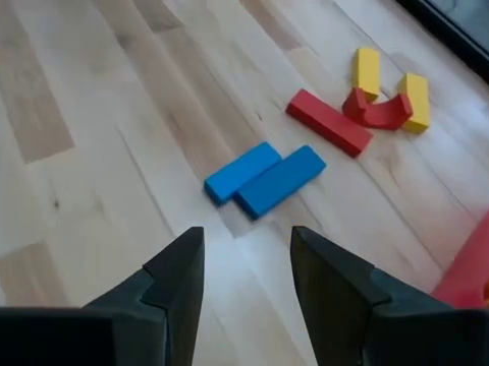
1. In the tool frame, what is the left/right and up/down move toward the red block at (308, 110)? Roughly is fine.
9 cm to the right, 1 cm up
2. How far forward along the approach axis does the yellow block at (367, 56) sit relative to the gripper's fingertips? Roughly is fine.
33 cm
3. Suppose you drive the end effector forward by 10 cm. Would you still come up short of the blue block at (261, 158)? (yes/no)
yes
4. Identify whether the yellow block at (367, 56) is left or right of the gripper in the image.
right
